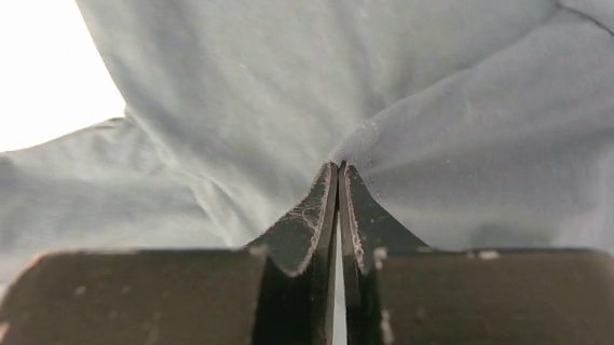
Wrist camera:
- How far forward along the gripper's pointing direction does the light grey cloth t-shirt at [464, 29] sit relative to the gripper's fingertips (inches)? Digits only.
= 2.3
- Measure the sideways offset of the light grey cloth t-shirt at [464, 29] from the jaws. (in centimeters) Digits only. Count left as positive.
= -5.2
